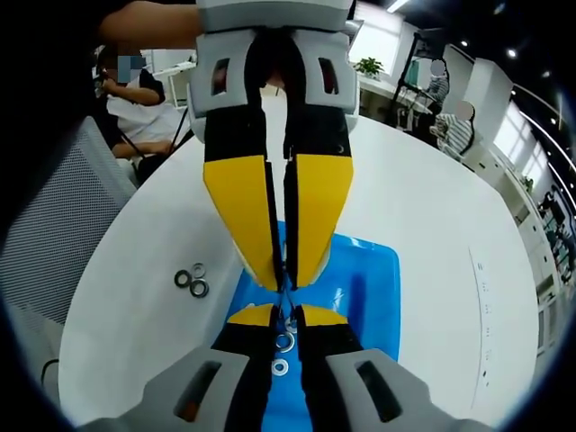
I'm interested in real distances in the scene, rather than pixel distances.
The straight-line distance between point x=202, y=208 and point x=162, y=191 is 8.0cm.
The straight-line distance between point x=238, y=271 and point x=292, y=373 is 10.9cm.
The straight-line distance between point x=374, y=119 and point x=348, y=104 is 275.9cm.
Seen from the camera, point x=292, y=373 lies at a depth of 12.0cm.
The estimated depth of point x=202, y=208 from the camera is 21.9cm.
The camera sees point x=184, y=254 at a depth of 17.9cm.
